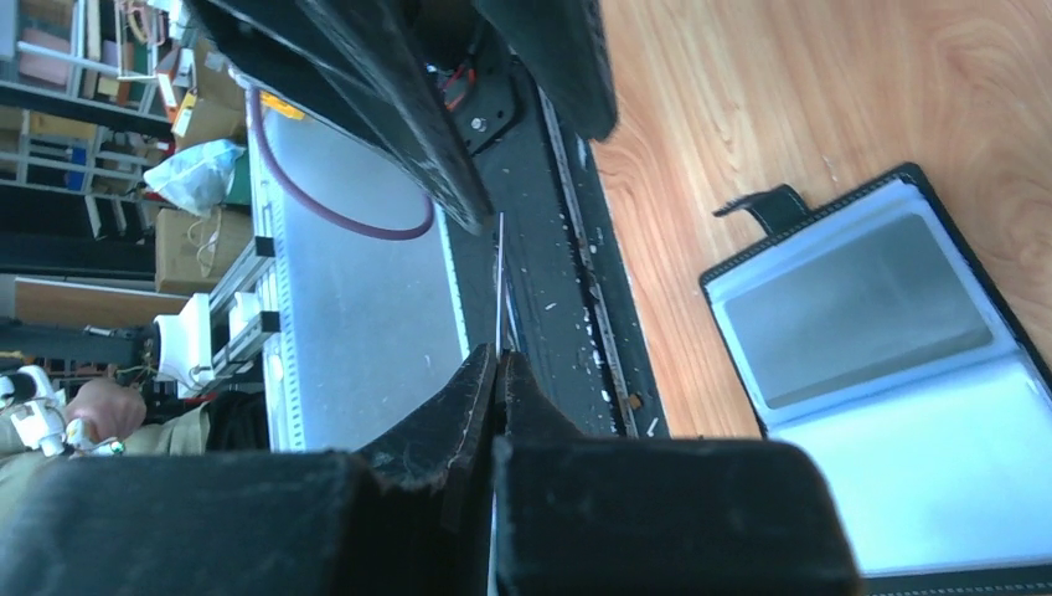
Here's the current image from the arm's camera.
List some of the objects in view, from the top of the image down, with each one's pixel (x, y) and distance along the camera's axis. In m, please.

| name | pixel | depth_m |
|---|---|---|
| brown cardboard box | [40, 123] | 4.242 |
| white plastic bag | [196, 179] | 2.723 |
| brown cardboard box | [179, 270] | 3.438 |
| black card holder wallet | [864, 333] | 0.213 |

